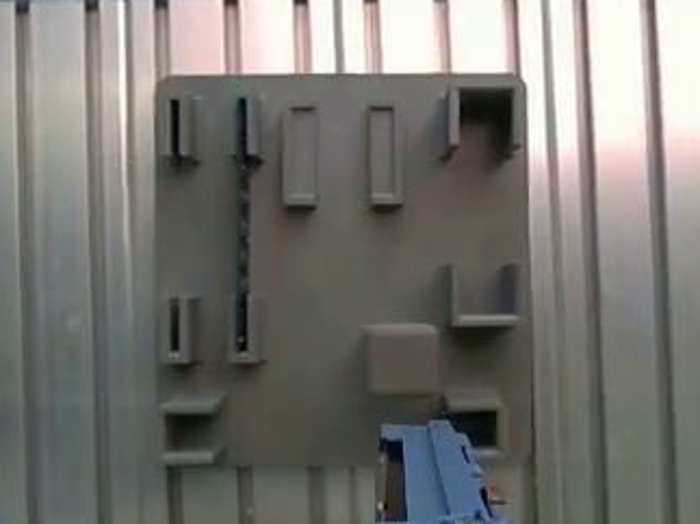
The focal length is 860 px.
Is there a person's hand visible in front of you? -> No, there isn't.
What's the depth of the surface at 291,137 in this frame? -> 47 cm
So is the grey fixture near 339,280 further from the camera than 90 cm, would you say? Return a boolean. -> False
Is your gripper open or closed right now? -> I can't tell for sure, because only a blue part is in view at the bottom and no pair of fingers can be clearly made out.
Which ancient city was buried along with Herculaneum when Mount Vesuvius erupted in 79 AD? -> Pompeii
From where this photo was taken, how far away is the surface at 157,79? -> 49 cm
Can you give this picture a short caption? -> Grey slotted board against ribbed metal
